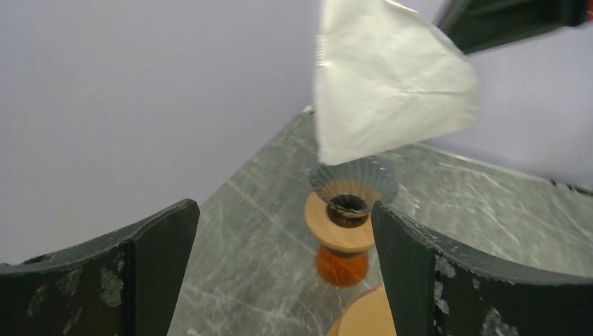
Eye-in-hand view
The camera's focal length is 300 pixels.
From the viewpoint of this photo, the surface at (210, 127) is 589 millimeters away.
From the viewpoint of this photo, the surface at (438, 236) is 98 millimeters away.
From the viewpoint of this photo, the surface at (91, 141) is 402 millimeters away.
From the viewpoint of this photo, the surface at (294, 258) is 531 millimeters away.
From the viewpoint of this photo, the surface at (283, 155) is 743 millimeters away.
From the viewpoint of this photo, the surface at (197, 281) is 507 millimeters away.
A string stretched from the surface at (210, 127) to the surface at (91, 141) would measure 220 millimeters.
